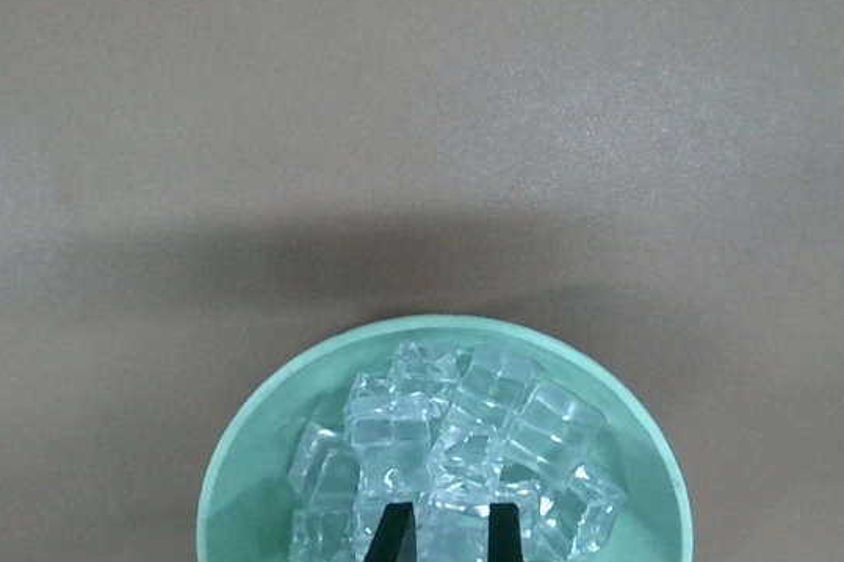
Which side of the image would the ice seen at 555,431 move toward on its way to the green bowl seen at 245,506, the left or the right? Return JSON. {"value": "left"}
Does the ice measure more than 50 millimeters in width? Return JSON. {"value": false}
